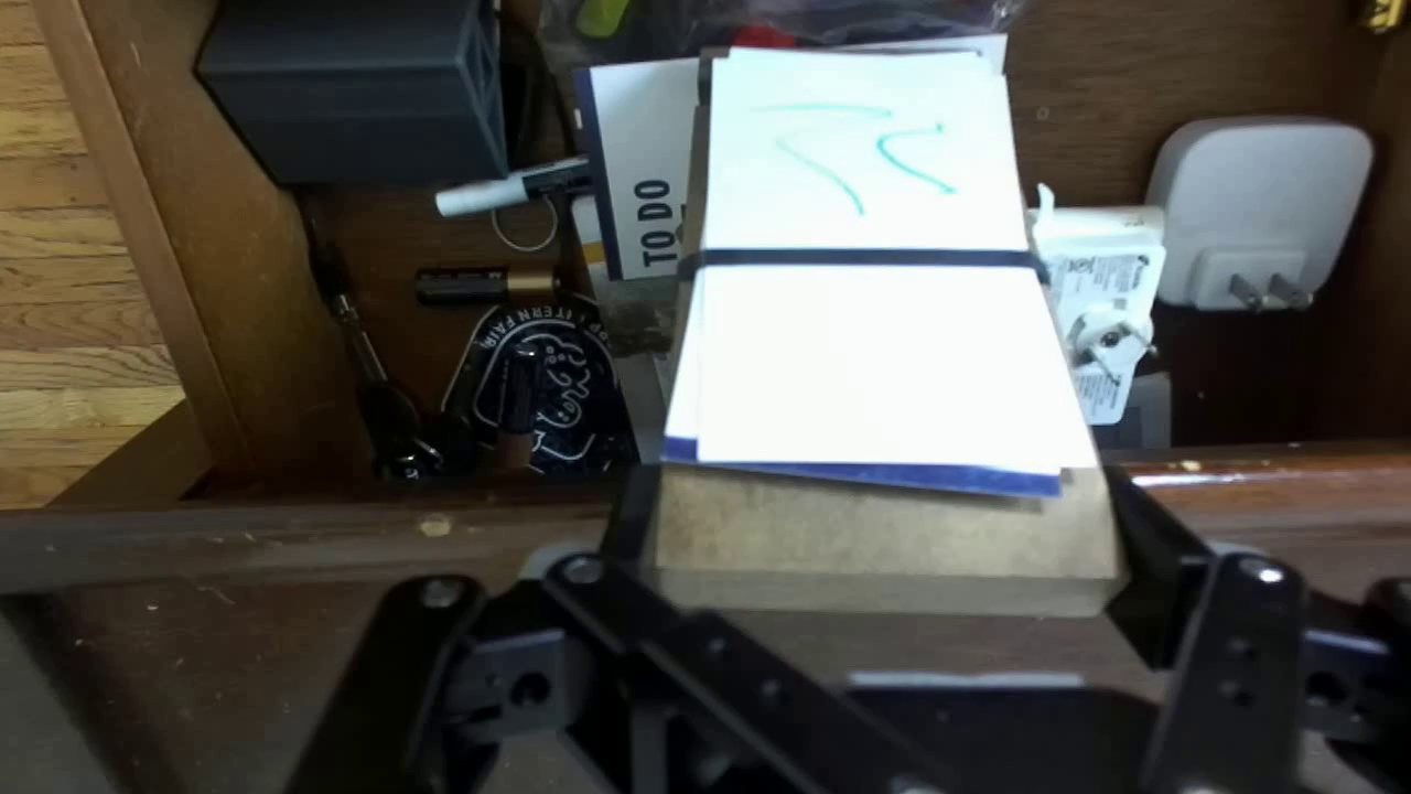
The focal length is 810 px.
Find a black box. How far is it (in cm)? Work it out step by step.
Position in the image: (349, 81)
Endpoints: (212, 92), (501, 92)
Size in the image = 501 - 212 = 289 px
Real size: about 7.9 cm
Distance from the camera = focal length * real size / size in the image = 810 * 7.9 / 289 = 22.1 cm
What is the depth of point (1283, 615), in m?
0.10
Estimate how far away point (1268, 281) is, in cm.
25.6
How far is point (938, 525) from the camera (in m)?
0.14
